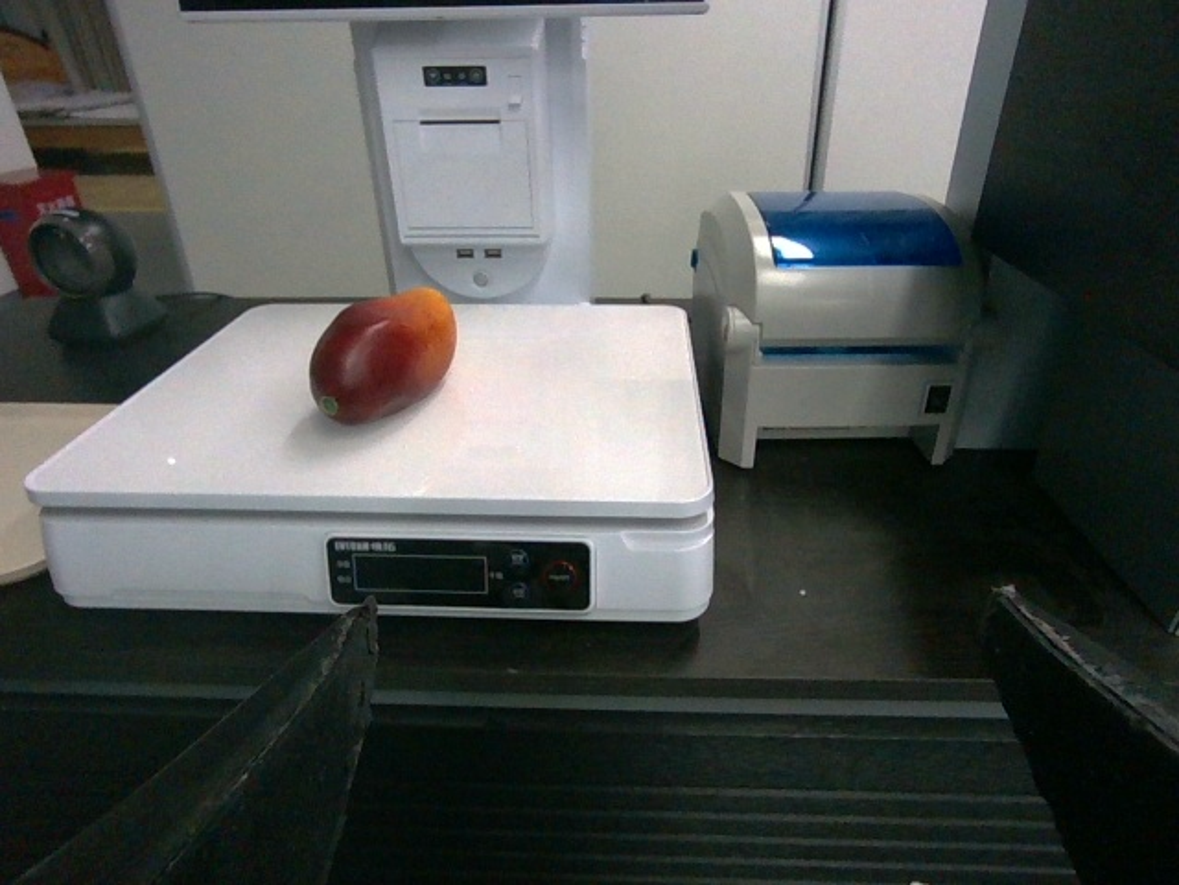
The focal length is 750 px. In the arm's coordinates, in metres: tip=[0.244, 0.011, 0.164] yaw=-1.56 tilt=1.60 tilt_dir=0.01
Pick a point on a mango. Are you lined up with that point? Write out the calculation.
Mango: pixel (382, 356)
Spot straight below the gripper: below the picture
Error right in the picture ≈ -0.134 m
Error up in the picture ≈ 0.298 m
Picture right, in the arm's axes = (cos(yaw), sin(yaw)) = (cos(-1.56), sin(-1.56)) = (0.011, -1.000)
Picture up, in the arm's axes = (-sin(yaw), cos(yaw)) = (1.000, 0.011)
Move = error right × picture right + error up × picture up = -0.134 × (0.011, -1.000) + 0.298 × (1.000, 0.011) = (0.297, 0.137) m
Goal = tip + move = (0.244, 0.011) + (0.297, 0.137) = (0.541, 0.148) m
Distance to move = √(0.297² + 0.137²) = 0.327 m
Lined up (within 0.02 m)? 0.327 ≥ 0.02, so no
